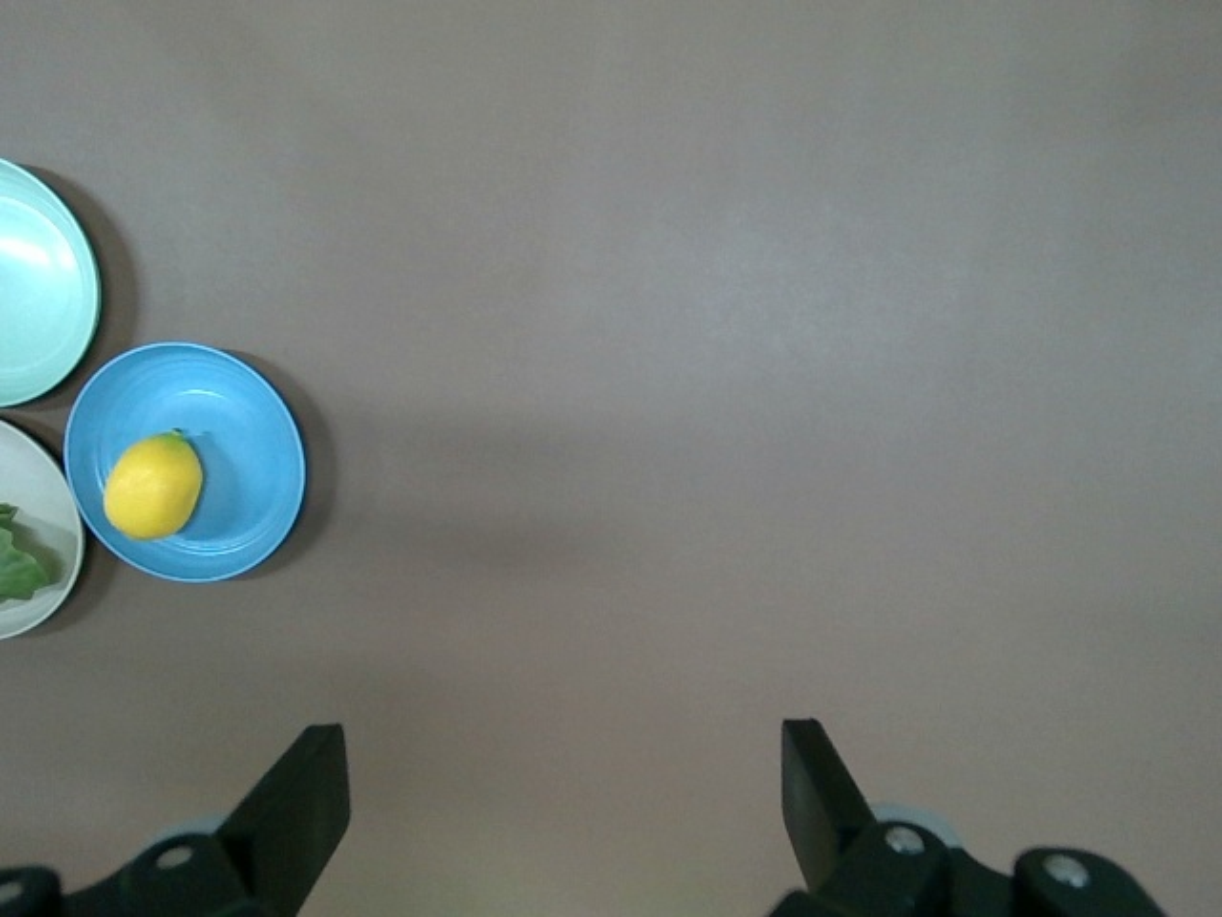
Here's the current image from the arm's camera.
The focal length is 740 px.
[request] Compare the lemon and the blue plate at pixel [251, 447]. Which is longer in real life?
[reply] the blue plate
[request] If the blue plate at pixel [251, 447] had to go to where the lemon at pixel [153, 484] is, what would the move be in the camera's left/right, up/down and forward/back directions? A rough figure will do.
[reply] 0.05 metres to the left, 0.03 metres down, 0.05 metres back
